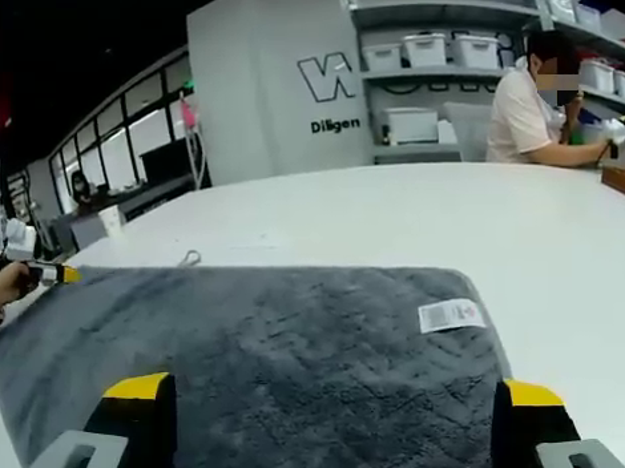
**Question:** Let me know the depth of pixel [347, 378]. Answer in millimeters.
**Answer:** 158

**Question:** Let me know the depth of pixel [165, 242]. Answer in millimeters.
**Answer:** 515

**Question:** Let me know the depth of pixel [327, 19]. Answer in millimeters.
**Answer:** 2081

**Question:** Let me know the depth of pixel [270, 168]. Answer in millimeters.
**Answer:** 2672

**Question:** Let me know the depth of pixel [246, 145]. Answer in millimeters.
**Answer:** 2639

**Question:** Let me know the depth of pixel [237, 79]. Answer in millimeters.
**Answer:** 2407

